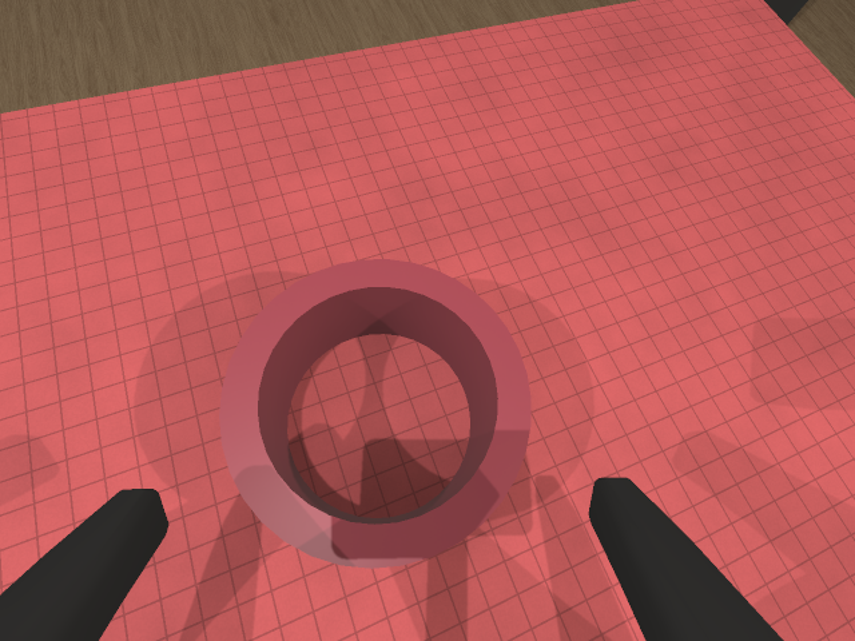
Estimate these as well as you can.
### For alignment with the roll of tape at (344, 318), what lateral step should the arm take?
The horizontal offset in the image from the tool tip to the roll of tape is 1.9cm left.

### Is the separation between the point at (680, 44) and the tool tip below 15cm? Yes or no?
no

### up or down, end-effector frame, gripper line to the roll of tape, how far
The up/down move of the end effector in its own frame that lines it up with the roll of tape is 1.5cm up.

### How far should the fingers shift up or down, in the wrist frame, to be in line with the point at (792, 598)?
In the gripper frame, the vertical correction needed to align with the point at (792, 598) is 8.8cm down.

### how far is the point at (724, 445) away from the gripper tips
Measured at the fingertips, my distance to the point at (724, 445) is 16.9cm.

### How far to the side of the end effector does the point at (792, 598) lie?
Relative to the jaws, the side-to-side position of the point at (792, 598) is 15.7cm right.

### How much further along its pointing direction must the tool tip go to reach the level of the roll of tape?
The forward offset of the roll of tape from the gripper's fingertips along the tool axis is 7.9cm.

